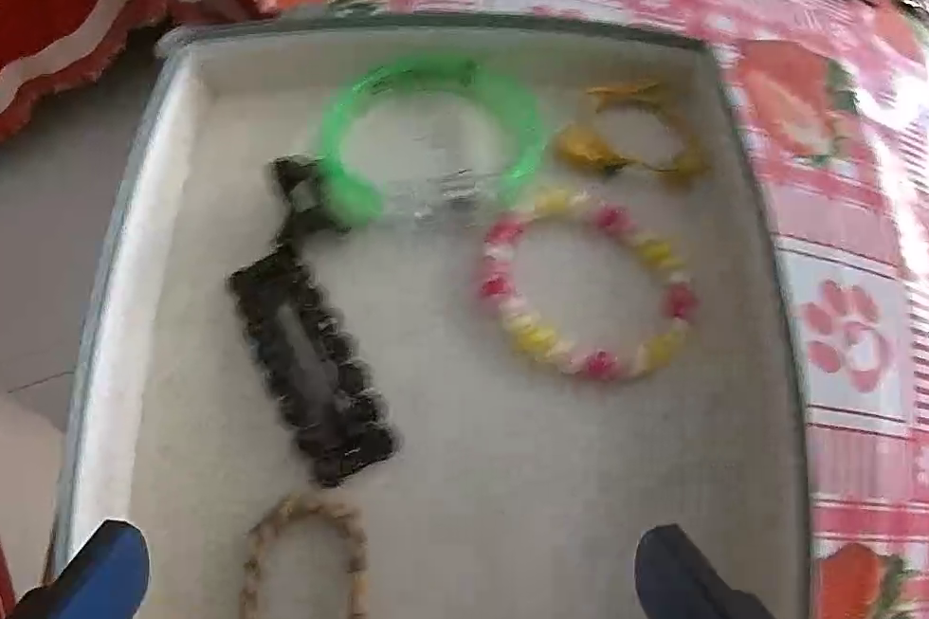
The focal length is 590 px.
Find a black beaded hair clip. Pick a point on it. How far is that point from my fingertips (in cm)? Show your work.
Where the fingertips would meet: pixel (388, 510), depth ≈ 13.1 cm
Black beaded hair clip: pixel (306, 357), depth ≈ 17.5 cm
Forward = object depth − fingertip depth = 17.5 − 13.1 = 4.4 cm
Right of the fingertips ≈ -2.5 cm
Down from the fingertips ≈ -3.5 cm
Straight-line distance = √(forward² + right² + down²) = √(4.4² + (-2.5)² + (-3.5)²) = 6.2 cm
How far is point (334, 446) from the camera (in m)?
0.17
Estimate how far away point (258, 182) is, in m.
0.21
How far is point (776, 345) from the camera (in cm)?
15.0
